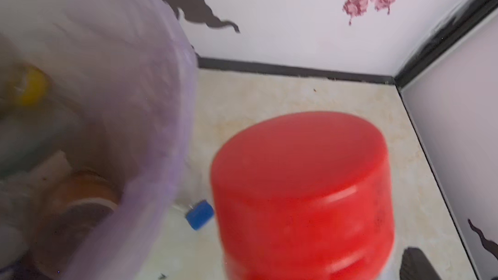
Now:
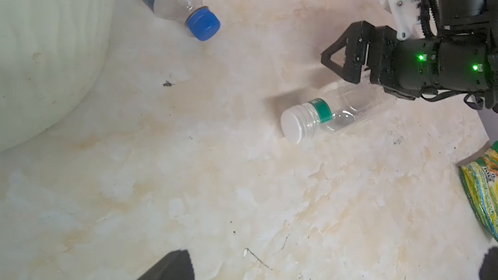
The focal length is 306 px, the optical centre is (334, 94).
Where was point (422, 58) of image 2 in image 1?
moved
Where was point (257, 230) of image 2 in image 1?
out of view
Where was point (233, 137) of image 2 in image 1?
out of view
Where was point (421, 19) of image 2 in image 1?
moved
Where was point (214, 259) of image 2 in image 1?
out of view
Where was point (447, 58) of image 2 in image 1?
moved
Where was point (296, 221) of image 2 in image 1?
out of view
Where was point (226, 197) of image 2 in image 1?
out of view
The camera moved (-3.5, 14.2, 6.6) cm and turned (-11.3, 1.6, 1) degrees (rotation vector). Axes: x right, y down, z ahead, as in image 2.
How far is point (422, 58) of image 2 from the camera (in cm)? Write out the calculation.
Match in image 1: it moved, so can't triangulate
Depth: about 33.3 cm
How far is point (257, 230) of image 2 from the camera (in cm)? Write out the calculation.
Match in image 1: out of view, so can't triangulate
Depth: about 31.7 cm
